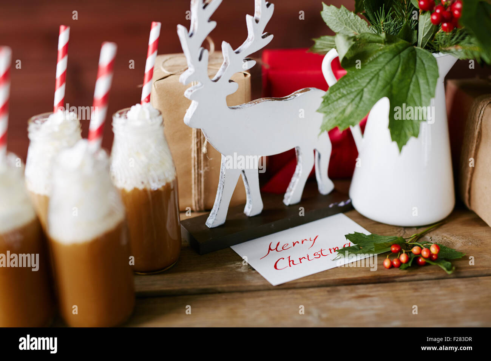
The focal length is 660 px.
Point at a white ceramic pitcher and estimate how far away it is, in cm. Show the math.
Position in the image: (406, 170)
Opposite edges: (407, 226), (434, 55)
Apparent size = sqrt((434 - 407)^2 + (226 - 55)^2) = 173 px
Actual size ≈ 17.1 cm
Depth = focal length * actual size / apparent size = 660 * 17.1 / 173 = 65.2 cm
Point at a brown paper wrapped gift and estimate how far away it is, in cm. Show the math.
Position in the image: (189, 138)
Opposite edges: (178, 54), (206, 209)
Apparent size = sqrt((206 - 178)^2 + (209 - 54)^2) = 158 px
Actual size ≈ 16.1 cm
Depth = focal length * actual size / apparent size = 660 * 16.1 / 158 = 67.3 cm
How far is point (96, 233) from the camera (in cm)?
51.5
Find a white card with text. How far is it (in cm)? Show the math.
Position in the image: (300, 249)
Opposite edges: (249, 263), (368, 230)
Apparent size = sqrt((368 - 249)^2 + (263 - 230)^2) = 123 px
Actual size ≈ 11.9 cm
Depth = focal length * actual size / apparent size = 660 * 11.9 / 123 = 63.9 cm
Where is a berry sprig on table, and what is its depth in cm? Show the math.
Position in the image: (402, 250)
Opposite edges: (337, 250), (463, 255)
Apparent size = sqrt((463 - 337)^2 + (255 - 250)^2) = 126 px
Actual size ≈ 11.9 cm
Depth = focal length * actual size / apparent size = 660 * 11.9 / 126 = 62.3 cm
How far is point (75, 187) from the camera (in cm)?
50.6
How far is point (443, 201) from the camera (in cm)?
66.5
